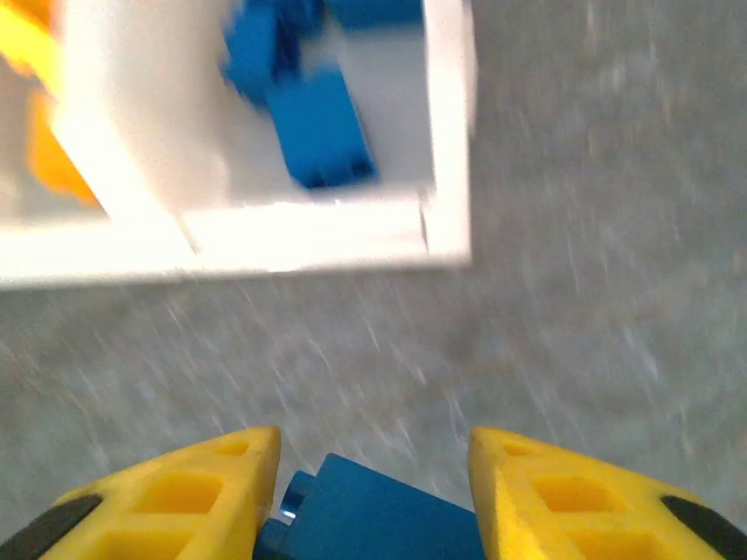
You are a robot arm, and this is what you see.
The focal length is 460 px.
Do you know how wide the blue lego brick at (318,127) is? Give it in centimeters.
roughly 3.1 centimeters
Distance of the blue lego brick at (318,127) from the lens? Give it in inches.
I'd estimate 6.9 inches.
